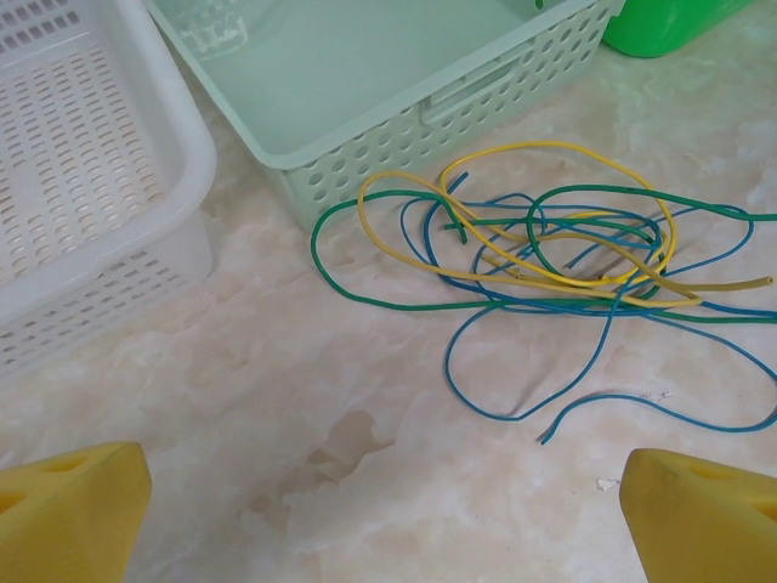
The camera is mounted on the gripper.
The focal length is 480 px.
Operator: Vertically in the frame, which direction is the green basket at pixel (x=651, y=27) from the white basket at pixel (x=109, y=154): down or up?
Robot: up
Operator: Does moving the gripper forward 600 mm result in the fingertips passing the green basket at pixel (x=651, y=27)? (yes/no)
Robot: yes
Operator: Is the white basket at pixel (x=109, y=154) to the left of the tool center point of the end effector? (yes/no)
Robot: yes
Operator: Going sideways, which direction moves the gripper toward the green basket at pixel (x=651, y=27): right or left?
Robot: right
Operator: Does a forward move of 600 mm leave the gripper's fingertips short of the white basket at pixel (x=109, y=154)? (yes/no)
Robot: no
